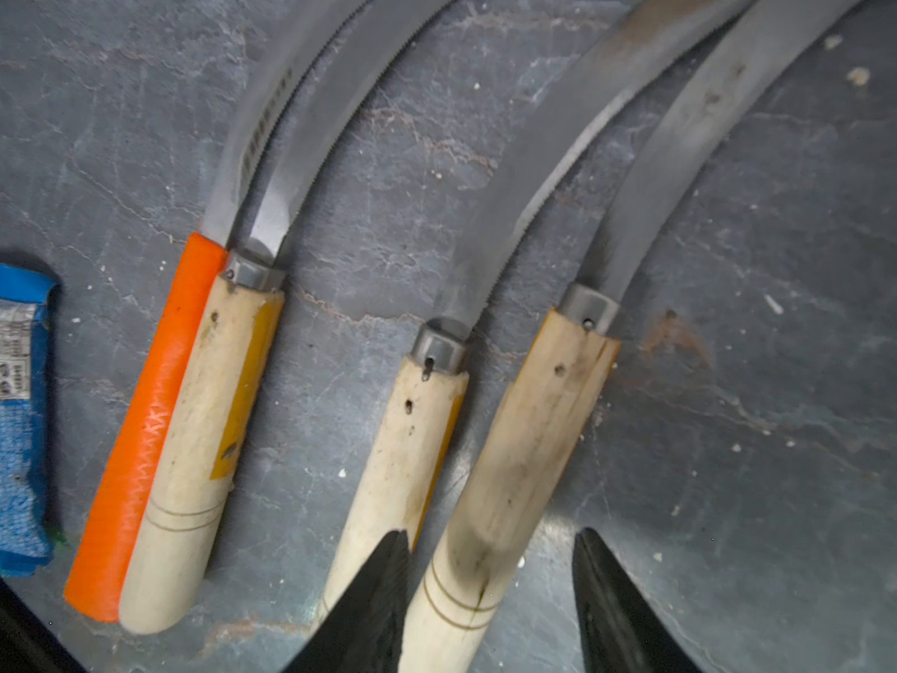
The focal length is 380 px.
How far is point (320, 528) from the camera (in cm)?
14.1
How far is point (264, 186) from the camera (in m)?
0.133
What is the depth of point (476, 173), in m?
0.114
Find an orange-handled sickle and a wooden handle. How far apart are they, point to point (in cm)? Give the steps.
Orange-handled sickle: pixel (103, 557), depth: about 14.2 cm
Wooden handle: pixel (207, 426), depth: about 12.5 cm
Offset in the image plane: about 7.2 cm
Depth offset = 14.2 - 12.5 = 1.7 cm
Straight-line distance = sqrt(offset in the image plane^2 + depth offset^2) = sqrt(7.2^2 + 1.7^2) = 7.4 cm
